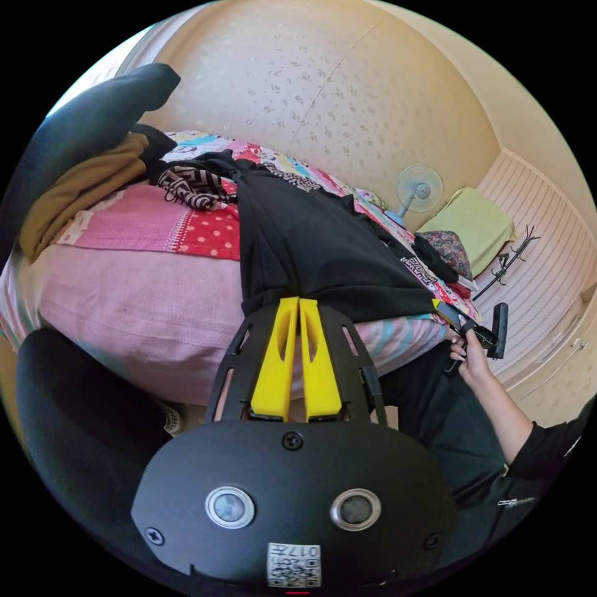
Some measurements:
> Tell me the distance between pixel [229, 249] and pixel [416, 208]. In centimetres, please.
195.5 centimetres
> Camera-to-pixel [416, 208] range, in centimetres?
137.4 centimetres
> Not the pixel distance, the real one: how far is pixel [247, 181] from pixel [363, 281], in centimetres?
35.2 centimetres
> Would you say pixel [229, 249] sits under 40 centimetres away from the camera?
yes
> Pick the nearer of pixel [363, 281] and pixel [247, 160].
pixel [363, 281]
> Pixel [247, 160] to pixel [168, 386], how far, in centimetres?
66.2 centimetres
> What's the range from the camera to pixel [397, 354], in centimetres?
32.8 centimetres
